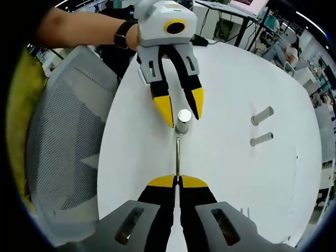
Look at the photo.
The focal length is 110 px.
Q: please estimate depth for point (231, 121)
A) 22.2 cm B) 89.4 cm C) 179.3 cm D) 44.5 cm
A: A)
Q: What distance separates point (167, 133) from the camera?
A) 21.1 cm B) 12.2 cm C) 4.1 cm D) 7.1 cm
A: A)
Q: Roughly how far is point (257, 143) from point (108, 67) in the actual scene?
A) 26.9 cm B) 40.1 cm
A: B)
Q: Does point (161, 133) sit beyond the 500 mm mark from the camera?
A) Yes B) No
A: B)
